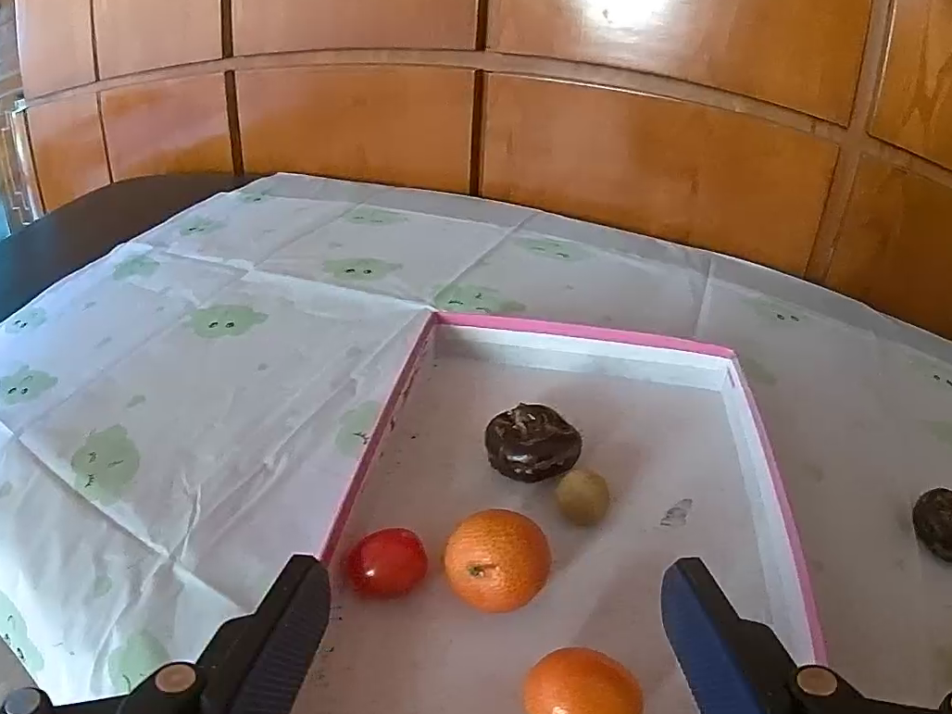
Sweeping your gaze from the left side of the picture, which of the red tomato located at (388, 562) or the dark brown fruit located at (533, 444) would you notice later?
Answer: the dark brown fruit
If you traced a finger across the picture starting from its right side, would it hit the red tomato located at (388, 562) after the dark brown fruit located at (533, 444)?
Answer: yes
